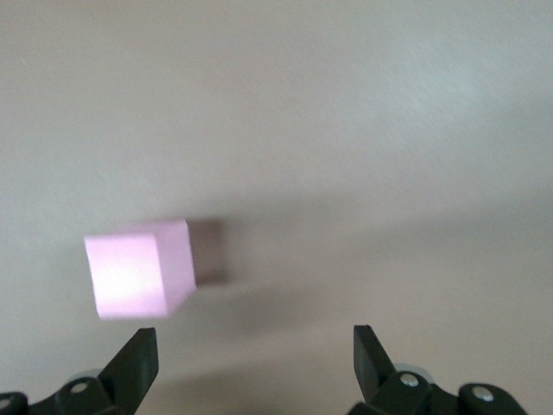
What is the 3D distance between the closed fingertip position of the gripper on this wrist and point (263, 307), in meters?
0.147

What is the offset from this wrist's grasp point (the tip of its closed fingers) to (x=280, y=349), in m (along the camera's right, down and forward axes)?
(0.012, 0.072, 0.148)

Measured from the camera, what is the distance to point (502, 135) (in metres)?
0.258

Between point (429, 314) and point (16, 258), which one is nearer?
point (429, 314)

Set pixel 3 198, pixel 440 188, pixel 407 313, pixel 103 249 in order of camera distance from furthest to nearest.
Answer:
1. pixel 3 198
2. pixel 407 313
3. pixel 440 188
4. pixel 103 249

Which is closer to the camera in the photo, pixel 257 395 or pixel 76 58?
pixel 76 58

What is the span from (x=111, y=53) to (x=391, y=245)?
29.1 cm

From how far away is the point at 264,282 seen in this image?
30.4 centimetres

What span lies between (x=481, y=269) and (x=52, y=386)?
440mm

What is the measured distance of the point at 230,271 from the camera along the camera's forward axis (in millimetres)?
306

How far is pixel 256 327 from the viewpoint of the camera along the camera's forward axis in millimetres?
312

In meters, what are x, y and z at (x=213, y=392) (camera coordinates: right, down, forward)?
(-0.064, 0.182, 0.329)

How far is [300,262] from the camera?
29.7 centimetres

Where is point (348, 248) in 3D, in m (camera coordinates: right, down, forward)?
(0.060, 0.034, 0.289)

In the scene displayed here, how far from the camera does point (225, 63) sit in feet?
0.904

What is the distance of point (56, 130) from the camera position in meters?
0.304

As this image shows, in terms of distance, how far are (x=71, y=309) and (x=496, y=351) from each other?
0.401m

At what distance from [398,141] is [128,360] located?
23.9cm

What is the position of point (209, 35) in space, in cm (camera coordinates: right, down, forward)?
(-5.7, -14.3, 27.3)

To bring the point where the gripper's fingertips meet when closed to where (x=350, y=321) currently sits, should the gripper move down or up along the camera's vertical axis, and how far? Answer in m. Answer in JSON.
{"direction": "down", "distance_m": 0.041}

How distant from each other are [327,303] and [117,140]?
0.779ft

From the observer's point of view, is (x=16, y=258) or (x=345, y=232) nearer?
(x=345, y=232)

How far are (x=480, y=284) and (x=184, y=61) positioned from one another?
0.311m

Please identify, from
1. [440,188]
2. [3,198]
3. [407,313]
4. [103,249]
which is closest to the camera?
[103,249]

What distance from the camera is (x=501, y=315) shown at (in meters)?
0.280

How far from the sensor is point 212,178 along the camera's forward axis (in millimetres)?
294

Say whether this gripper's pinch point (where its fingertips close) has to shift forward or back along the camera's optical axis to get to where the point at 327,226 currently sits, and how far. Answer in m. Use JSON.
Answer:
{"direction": "forward", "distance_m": 0.125}
